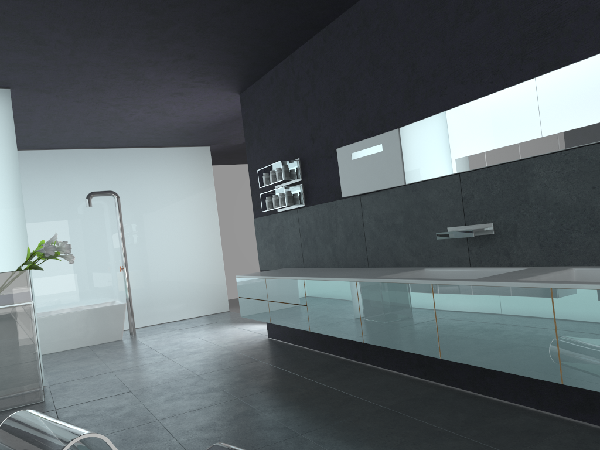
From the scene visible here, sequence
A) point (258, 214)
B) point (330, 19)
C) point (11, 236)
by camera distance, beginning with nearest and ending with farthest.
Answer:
point (330, 19) < point (11, 236) < point (258, 214)

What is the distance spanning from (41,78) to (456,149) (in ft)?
16.5

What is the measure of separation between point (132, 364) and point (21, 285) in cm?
206

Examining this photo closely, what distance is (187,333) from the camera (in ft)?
30.8

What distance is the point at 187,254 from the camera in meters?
11.4

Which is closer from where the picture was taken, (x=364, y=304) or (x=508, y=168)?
(x=508, y=168)

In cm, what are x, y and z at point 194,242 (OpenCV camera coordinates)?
(-234, 14, 1149)

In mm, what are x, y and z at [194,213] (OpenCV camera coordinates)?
(-2348, -505, 11534)

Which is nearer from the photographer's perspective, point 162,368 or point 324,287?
point 324,287

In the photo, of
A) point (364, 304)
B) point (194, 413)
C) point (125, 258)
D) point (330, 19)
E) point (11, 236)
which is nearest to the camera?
point (364, 304)

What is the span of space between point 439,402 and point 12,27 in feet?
17.0

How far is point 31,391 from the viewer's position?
5765 mm

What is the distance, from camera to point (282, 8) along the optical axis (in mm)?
5199

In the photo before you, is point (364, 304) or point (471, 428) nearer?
point (471, 428)

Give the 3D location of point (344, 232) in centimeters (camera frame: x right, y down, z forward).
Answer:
(50, -5, 586)

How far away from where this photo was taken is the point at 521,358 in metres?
3.06

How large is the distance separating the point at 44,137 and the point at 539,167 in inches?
334

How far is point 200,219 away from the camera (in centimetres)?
1159

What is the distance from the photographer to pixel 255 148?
7741 mm

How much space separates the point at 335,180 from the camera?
5940mm

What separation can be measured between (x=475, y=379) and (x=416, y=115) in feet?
7.73

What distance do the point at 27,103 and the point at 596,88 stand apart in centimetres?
698

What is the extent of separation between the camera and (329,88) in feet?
19.2
